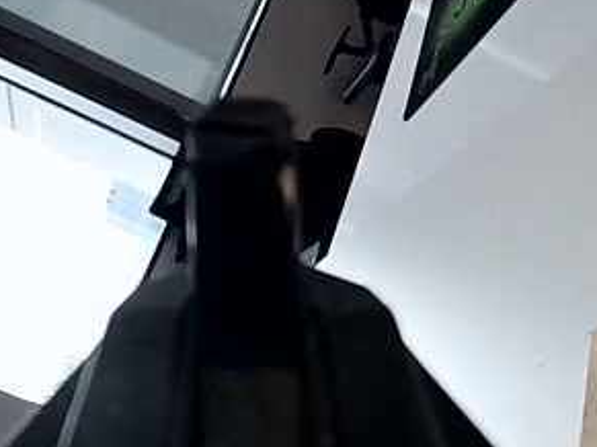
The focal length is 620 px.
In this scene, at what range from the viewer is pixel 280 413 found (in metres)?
0.077

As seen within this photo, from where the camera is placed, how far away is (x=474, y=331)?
42.3 cm

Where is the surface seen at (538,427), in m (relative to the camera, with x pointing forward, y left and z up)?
(0.322, -0.120, -0.103)

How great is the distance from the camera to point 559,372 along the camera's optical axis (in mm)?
331

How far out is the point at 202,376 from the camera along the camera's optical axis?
7.6 cm

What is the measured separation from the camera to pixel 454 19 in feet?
2.611

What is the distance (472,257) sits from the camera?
47.1 centimetres

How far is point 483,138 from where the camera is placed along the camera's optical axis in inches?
21.90

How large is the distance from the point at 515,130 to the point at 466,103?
0.131m

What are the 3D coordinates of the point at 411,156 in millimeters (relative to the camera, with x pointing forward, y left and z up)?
(711, -123, 72)

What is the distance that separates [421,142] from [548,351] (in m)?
0.391

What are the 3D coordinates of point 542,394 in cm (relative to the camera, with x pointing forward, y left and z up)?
(33.1, -12.5, -8.9)

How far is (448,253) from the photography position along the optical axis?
0.513 m

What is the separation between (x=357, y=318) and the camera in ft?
0.272

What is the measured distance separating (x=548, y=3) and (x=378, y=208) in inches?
10.56

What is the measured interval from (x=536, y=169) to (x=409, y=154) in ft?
0.915
